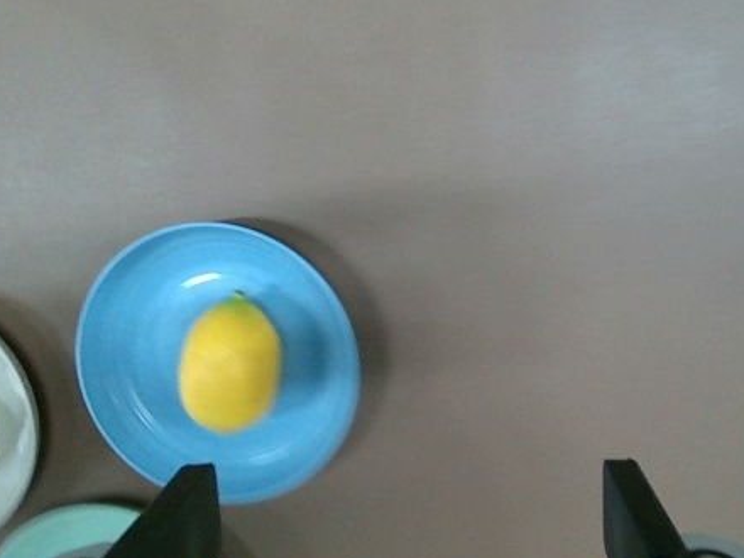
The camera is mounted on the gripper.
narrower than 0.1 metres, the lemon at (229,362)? Yes
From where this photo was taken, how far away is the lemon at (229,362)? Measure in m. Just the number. 0.406
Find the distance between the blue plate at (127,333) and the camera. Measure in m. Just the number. 0.459
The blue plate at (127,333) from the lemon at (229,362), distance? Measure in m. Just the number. 0.105
